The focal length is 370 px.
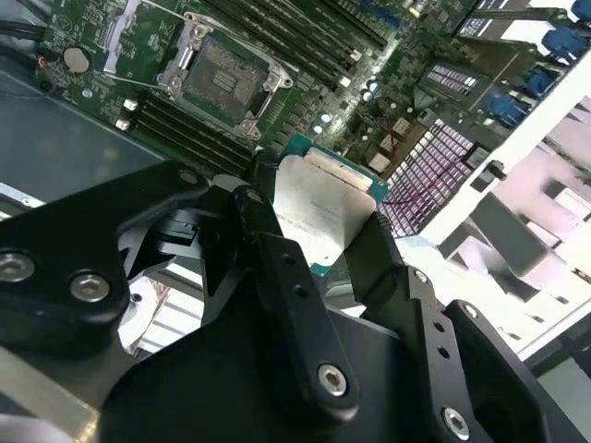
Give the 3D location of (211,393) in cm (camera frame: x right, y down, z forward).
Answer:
(-1.4, 2.9, 6.1)

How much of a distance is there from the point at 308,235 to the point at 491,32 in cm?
27.6

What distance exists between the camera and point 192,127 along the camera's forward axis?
0.34 metres

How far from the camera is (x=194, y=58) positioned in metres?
0.31

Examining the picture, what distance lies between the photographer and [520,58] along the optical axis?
8.33 inches

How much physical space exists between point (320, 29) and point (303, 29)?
15 mm

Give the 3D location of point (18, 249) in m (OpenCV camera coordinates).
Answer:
(-0.047, 0.005, 0.062)

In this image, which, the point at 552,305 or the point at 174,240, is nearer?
the point at 174,240

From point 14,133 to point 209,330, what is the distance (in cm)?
27.4

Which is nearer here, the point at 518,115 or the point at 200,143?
the point at 518,115

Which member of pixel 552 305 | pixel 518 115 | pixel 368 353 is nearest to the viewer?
pixel 368 353

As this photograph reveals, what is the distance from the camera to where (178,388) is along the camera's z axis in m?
0.06

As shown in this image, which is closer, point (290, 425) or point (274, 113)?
point (290, 425)

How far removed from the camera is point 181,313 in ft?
1.57

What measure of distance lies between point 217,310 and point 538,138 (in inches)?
7.48

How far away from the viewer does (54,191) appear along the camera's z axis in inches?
9.33

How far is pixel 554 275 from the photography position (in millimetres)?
270

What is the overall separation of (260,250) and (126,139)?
11.83 inches

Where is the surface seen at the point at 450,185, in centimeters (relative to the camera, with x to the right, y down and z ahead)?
(10.0, -2.1, 23.3)

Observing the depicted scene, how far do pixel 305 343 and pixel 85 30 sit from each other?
342mm

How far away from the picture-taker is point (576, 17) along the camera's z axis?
20.0 cm

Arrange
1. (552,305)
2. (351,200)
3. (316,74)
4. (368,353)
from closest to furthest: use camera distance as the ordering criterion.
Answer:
(368,353) < (351,200) < (316,74) < (552,305)

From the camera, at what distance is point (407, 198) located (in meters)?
0.28
